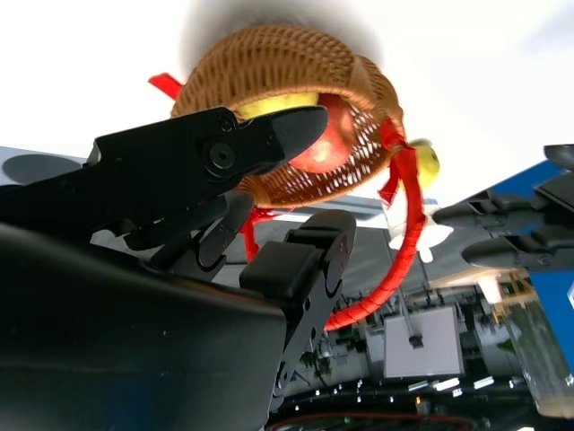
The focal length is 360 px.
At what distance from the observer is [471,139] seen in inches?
18.96

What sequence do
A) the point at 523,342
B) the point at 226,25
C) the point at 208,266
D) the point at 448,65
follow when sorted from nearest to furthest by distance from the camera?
the point at 208,266 < the point at 226,25 < the point at 448,65 < the point at 523,342

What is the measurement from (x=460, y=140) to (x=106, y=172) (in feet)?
1.641

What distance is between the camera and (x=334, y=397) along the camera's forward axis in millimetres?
5119

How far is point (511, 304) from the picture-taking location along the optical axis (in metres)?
1.482

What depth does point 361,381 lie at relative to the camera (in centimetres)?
508.8

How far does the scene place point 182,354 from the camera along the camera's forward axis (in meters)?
0.063

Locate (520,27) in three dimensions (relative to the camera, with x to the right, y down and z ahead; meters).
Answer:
(0.205, -0.169, 0.309)

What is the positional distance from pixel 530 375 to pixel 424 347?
42.5cm

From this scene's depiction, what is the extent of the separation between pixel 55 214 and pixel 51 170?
341 mm

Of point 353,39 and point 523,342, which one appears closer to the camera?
point 353,39

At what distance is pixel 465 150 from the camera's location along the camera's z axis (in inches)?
19.95

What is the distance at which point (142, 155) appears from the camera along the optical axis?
7.2 cm

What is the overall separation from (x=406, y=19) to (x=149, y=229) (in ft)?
0.934

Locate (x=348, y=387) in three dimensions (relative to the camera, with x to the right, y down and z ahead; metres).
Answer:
(0.855, 2.456, 5.108)

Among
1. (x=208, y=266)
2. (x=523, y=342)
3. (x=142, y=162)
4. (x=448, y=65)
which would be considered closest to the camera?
(x=142, y=162)

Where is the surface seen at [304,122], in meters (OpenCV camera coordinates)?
(0.004, -0.028, 0.103)

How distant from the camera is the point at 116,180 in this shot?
0.068 meters

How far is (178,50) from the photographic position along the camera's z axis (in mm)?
260

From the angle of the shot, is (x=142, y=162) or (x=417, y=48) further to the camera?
(x=417, y=48)

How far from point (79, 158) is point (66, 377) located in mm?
356

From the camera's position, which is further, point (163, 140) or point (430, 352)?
point (430, 352)

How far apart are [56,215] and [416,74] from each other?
35.2 cm
